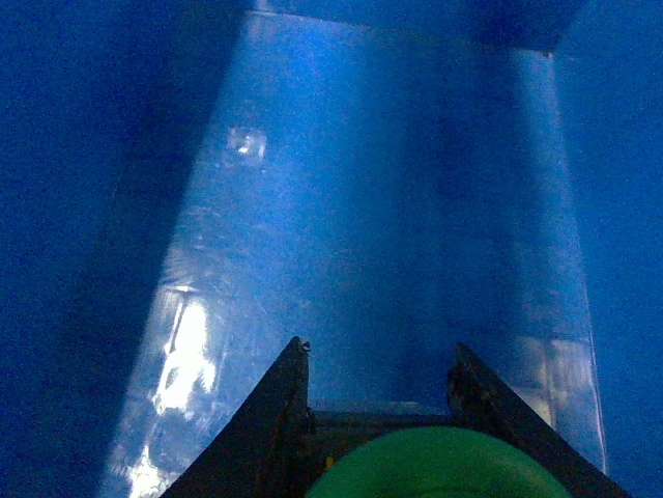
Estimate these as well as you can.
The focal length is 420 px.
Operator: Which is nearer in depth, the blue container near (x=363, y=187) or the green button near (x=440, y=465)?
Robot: the green button
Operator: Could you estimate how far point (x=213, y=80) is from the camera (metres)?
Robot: 0.30 m
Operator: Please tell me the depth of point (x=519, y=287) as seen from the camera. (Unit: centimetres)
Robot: 25 cm
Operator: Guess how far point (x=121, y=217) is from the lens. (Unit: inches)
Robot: 10 in
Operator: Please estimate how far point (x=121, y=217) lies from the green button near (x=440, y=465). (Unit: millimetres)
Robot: 251 mm
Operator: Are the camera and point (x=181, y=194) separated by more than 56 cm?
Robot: no
